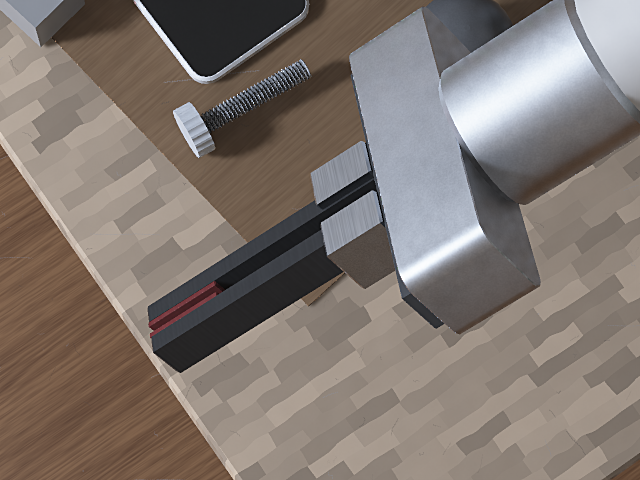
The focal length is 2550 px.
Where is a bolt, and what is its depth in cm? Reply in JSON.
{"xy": [234, 107], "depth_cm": 135.6}
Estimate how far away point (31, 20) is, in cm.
134.9
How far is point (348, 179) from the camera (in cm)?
101.5
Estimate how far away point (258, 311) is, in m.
1.029
